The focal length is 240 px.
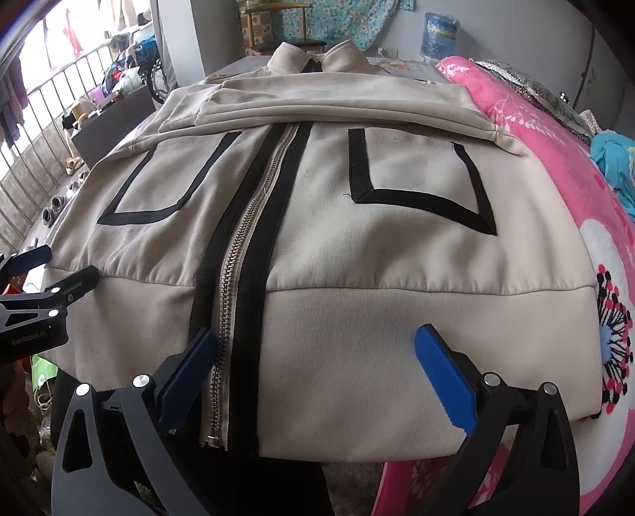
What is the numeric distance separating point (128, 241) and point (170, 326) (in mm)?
87

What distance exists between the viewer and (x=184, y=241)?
0.140 m

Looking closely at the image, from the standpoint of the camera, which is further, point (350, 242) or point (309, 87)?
point (309, 87)

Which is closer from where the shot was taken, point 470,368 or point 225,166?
point 470,368

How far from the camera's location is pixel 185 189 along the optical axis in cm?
17.3

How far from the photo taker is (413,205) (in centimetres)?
14.2

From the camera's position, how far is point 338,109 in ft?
0.689

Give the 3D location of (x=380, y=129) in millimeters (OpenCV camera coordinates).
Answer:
(64, -130, 207)

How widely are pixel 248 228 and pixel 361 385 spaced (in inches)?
4.17

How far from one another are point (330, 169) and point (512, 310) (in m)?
0.156

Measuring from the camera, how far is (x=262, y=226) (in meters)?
0.143

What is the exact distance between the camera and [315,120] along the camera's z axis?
22.2 centimetres

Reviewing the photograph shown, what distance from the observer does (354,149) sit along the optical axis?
194 mm

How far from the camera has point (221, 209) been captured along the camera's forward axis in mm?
154

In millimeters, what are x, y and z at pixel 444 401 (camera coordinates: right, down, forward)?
(48, 51, 71)

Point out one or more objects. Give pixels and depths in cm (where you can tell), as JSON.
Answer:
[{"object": "closed metal zipper", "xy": [254, 222], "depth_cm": 14.6}, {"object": "pink floral blanket", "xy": [556, 167]}]

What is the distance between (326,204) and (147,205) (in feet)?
0.503

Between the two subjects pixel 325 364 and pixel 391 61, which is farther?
pixel 391 61
